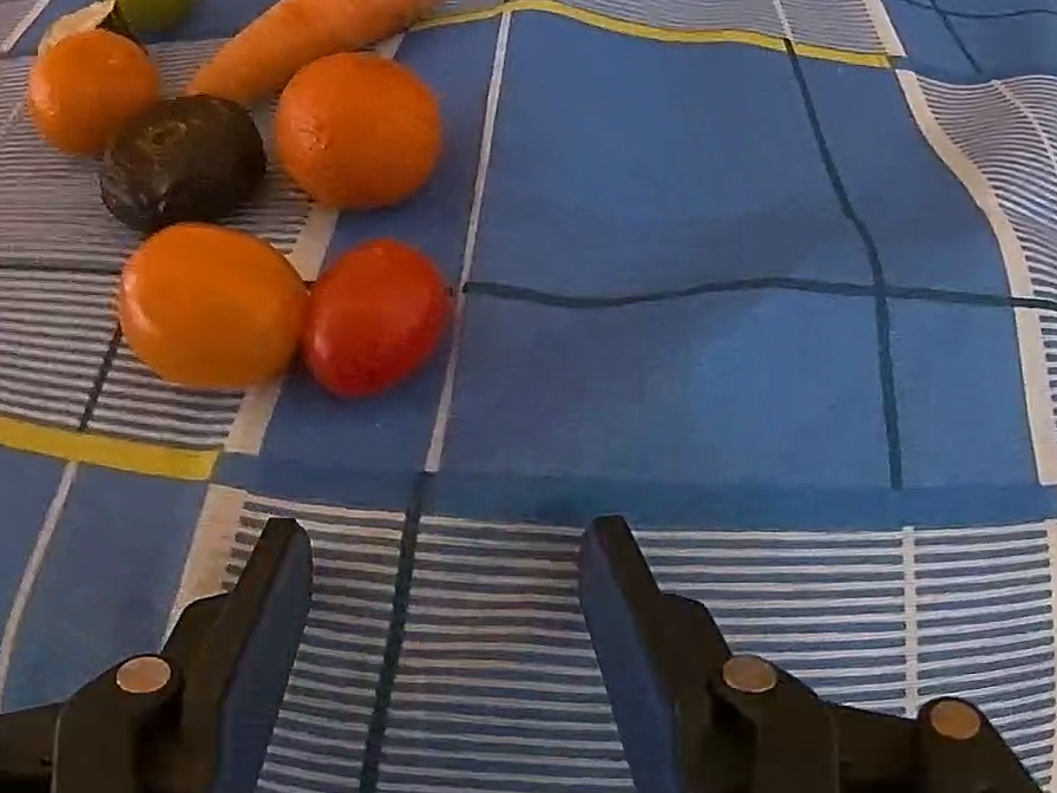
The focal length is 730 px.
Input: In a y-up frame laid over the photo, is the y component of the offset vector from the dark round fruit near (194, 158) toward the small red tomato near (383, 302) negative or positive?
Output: Negative.
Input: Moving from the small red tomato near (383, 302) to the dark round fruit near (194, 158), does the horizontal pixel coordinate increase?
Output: No.
